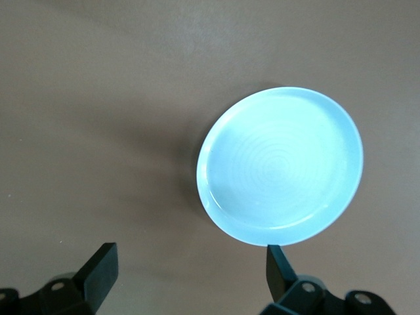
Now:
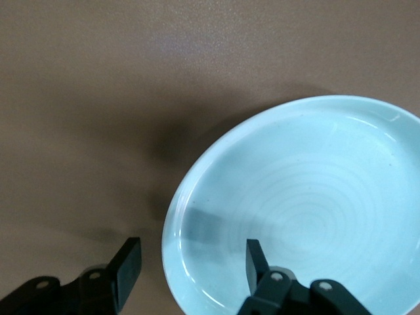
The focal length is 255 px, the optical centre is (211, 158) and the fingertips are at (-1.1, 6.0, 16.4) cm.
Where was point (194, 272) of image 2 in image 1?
[215, 199]
